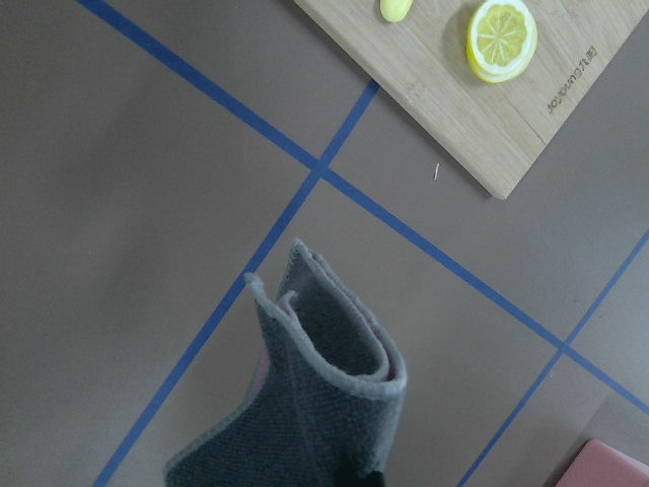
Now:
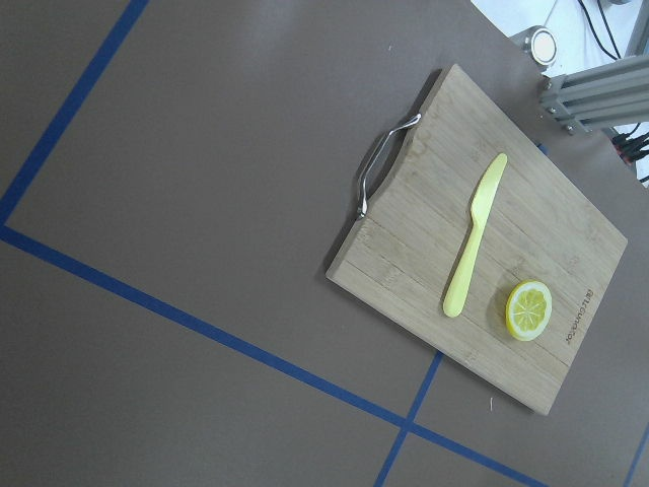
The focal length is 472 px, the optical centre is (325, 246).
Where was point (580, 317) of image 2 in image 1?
[573, 81]
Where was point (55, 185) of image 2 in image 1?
out of view
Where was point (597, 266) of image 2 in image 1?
[609, 16]
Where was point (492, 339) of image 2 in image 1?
[446, 75]
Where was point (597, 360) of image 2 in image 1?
[585, 152]
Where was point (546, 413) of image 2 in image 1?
[504, 196]
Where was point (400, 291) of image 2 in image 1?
out of view
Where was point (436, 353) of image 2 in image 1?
[369, 82]
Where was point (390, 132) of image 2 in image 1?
out of view
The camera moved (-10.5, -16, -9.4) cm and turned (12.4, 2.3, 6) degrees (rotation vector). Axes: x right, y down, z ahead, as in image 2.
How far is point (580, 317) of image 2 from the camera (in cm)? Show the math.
Same point in image 1: (573, 81)
Lens distortion: small
With the camera's turn undone = (573, 81) rotated by (-12.4, -2.3, -6) degrees = (525, 169)
Parallax in y = 169 - 317 = -148 px
Pixels from centre = 169 - 246 = -77 px
Depth = (focal length * move down - pixels from centre * move ahead) / parallax = (472 * (-16) - (-77) * (-9.4)) / (-148) = (-7552 - 723.8) / (-148) = -8275.8 / (-148) = 55.9 cm
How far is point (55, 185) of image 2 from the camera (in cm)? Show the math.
Same point in image 1: out of view, so can't triangulate
Estimated depth: about 33.5 cm
